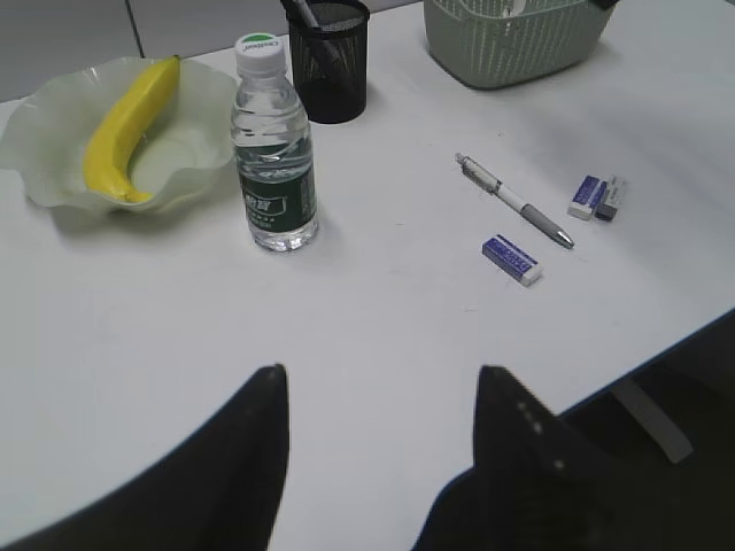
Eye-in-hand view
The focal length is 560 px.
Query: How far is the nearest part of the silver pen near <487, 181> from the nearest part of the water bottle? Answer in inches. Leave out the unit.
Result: 6.4
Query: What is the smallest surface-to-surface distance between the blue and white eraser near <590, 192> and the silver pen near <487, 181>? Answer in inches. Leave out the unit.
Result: 1.0
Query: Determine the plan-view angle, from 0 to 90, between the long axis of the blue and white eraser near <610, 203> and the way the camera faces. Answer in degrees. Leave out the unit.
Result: 27
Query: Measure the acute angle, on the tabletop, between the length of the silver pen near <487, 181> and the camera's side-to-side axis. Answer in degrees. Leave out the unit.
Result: 53
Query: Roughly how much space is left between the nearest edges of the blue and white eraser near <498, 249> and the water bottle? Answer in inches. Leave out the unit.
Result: 5.5
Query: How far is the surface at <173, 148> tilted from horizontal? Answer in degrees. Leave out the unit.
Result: 4
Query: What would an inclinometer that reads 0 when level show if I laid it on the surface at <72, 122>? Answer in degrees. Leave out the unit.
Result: 61
